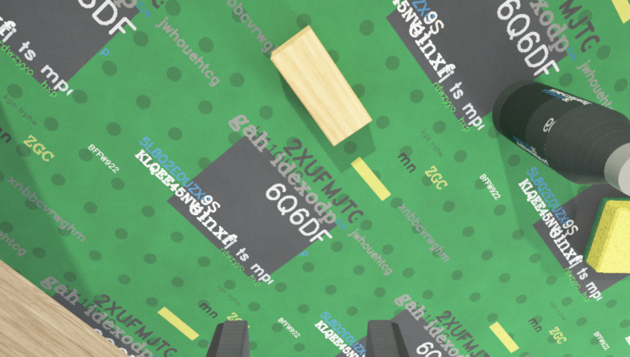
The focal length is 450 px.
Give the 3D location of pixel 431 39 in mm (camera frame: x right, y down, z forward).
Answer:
(96, -114, 375)

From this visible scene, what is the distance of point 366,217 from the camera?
435 mm

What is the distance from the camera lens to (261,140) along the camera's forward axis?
1.312 feet

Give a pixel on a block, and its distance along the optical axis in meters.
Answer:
(320,85), 0.344 meters

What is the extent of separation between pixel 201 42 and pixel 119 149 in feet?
0.394

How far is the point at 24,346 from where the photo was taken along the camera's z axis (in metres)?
1.584

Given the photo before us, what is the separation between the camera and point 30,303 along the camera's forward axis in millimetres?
1517

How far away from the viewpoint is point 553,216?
1.465 feet

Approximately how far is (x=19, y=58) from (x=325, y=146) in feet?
0.844

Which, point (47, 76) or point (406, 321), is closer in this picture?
point (47, 76)

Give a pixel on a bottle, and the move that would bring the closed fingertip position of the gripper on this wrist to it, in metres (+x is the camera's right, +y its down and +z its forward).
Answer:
(566, 133), offset (0.169, -0.086, 0.144)

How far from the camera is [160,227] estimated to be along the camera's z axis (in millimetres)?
427

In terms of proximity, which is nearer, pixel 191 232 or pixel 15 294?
pixel 191 232

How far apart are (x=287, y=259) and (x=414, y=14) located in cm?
25.2

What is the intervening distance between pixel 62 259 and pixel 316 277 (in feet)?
0.805

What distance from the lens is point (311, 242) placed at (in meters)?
0.443

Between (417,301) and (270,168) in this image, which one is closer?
(270,168)

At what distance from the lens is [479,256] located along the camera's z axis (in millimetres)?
460

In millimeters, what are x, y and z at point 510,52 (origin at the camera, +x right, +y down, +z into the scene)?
(165, -106, 382)
